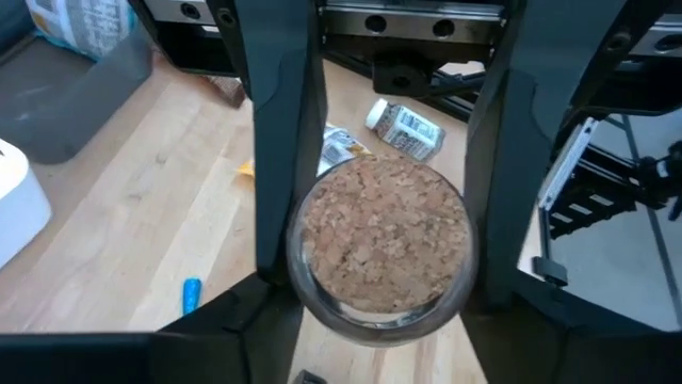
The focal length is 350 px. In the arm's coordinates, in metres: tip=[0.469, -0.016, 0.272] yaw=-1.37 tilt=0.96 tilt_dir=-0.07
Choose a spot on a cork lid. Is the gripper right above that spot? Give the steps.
Cork lid: at (387, 236)
Where the gripper would land: (375, 255)
Offset right in the picture ≈ -0.018 m (as if seen from straight overhead; perspective puts the point's pixel right of the landing spot)
Offset up in the picture ≈ -0.016 m (as if seen from straight overhead; perspective puts the point's pixel above the landing spot)
Picture right, in the arm's axes = (cos(yaw), sin(yaw)) = (cos(-1.37), sin(-1.37)) = (0.199, -0.980)
Picture up, in the arm's axes = (-sin(yaw), cos(yaw)) = (0.980, 0.199)
Move = offset right × picture right + offset up × picture up = -0.018 × (0.199, -0.980) + (-0.016) × (0.980, 0.199) = (-0.019, 0.014) m
Target = tip + move = (0.469, -0.016) + (-0.019, 0.014) = (0.450, -0.002) m
Length of the move = √((-0.019)² + 0.014²) = 0.024 m
Lined up (within 0.02 m)? 0.024 ≥ 0.02, so no
